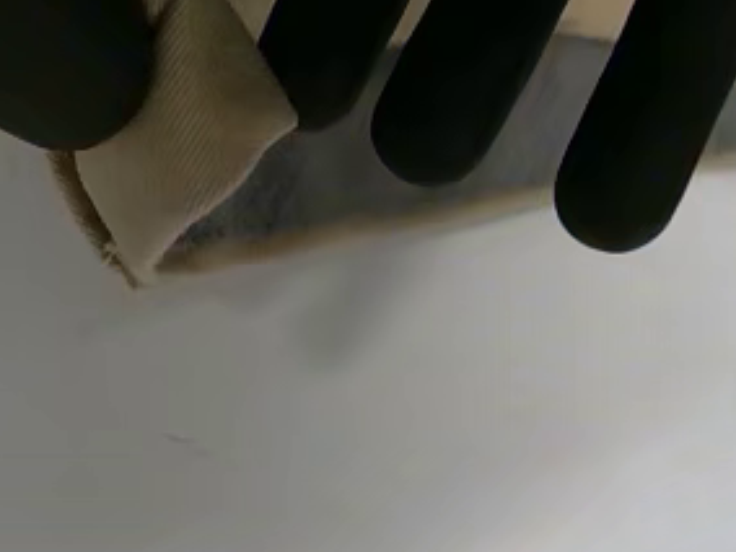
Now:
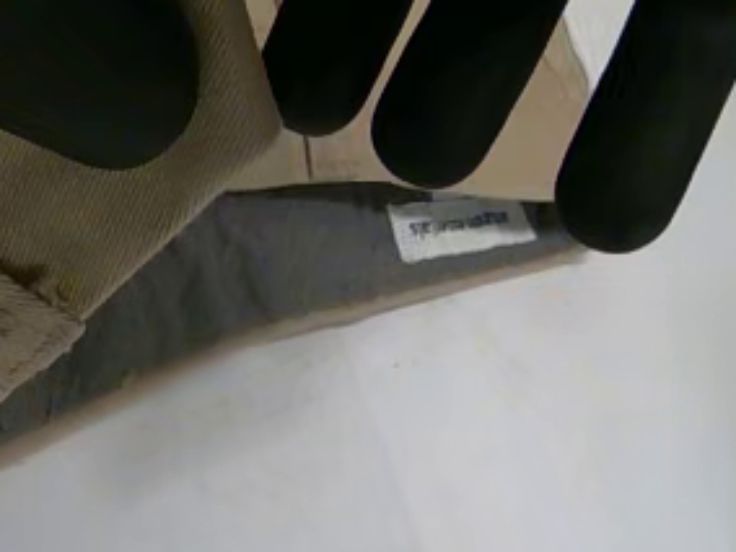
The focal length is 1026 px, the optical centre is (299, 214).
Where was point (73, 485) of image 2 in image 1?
hidden
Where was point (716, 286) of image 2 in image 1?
out of view
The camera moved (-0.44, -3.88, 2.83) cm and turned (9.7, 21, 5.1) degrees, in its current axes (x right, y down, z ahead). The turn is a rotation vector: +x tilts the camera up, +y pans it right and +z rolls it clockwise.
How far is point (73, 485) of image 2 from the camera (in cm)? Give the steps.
Same point in image 1: hidden, so can't triangulate
Depth by eye ~ 19.3 cm
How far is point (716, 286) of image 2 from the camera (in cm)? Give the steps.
Same point in image 1: out of view, so can't triangulate
Depth by eye ~ 42.6 cm
